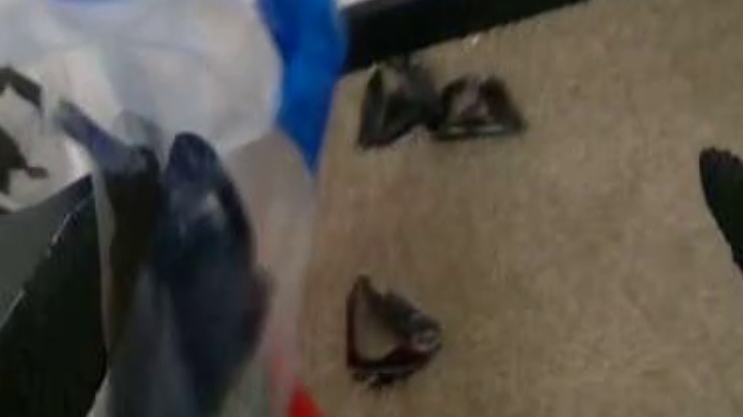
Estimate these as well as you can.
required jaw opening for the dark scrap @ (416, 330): 6 centimetres
